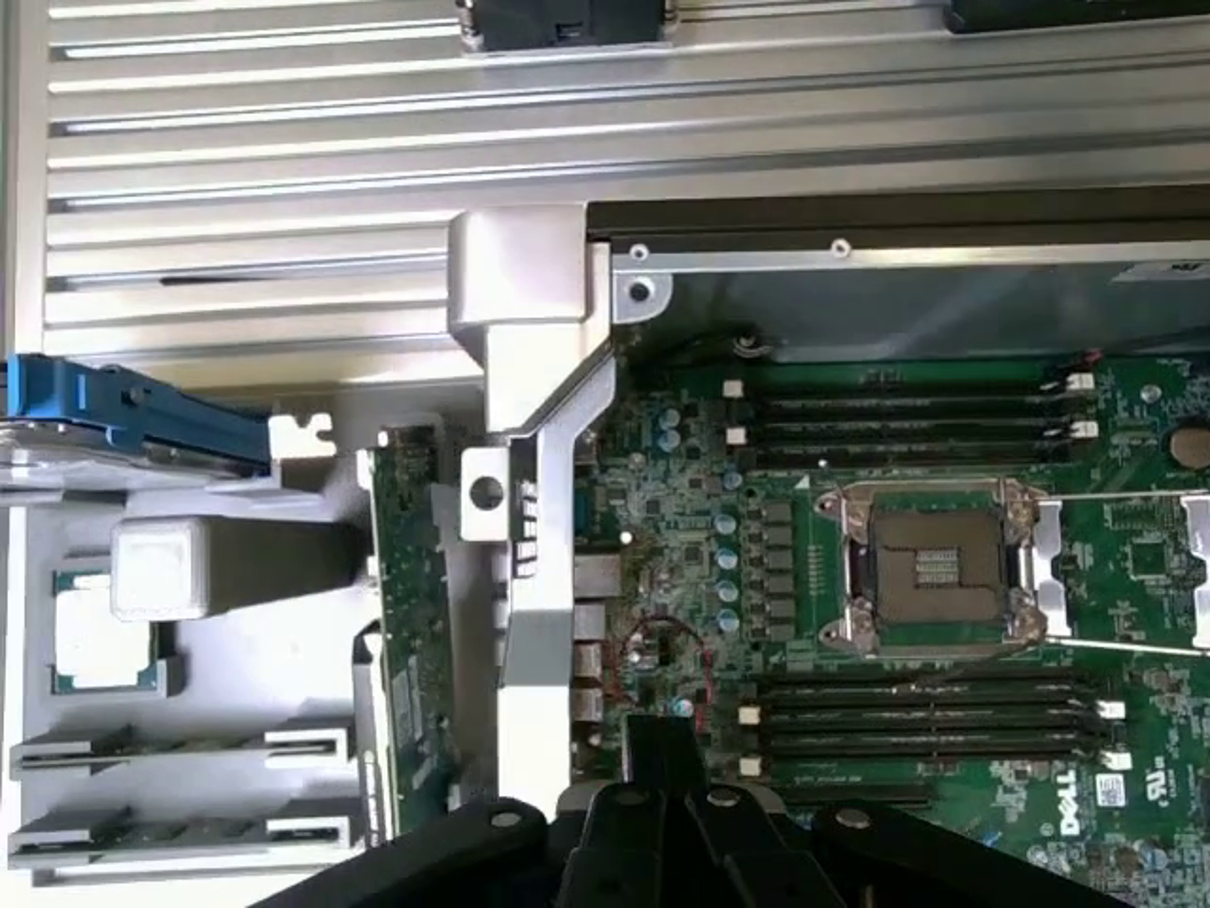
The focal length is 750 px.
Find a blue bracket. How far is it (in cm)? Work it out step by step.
Location: (127, 405)
Opposite edges: (128, 450), (148, 380)
Apparent span = √((148 - 128)² + (450 - 380)²) = 73 px
Physical span ≈ 2.3 cm
Depth = focal length × physical span / apparent span = 750 × 2.3 / 73 = 23.6 cm
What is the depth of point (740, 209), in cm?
18.5
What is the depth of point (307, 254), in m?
0.366
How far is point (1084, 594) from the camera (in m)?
0.322
